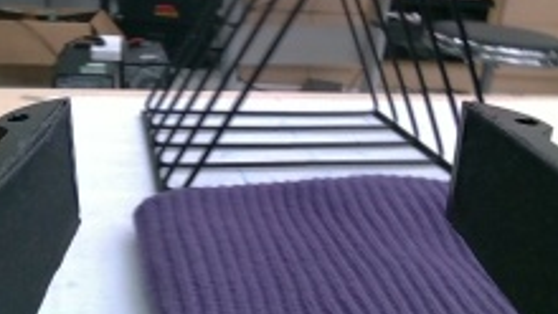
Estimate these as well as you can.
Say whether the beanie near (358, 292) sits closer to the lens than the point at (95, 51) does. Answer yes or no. yes
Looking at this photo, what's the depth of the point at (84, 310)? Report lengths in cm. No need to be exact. around 21 centimeters
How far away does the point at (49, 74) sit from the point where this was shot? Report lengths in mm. around 2423 millimeters
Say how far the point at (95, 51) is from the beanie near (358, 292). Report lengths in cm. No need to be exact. around 154 centimeters
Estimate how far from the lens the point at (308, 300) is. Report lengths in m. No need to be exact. around 0.20 meters
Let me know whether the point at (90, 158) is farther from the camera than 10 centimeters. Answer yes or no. yes
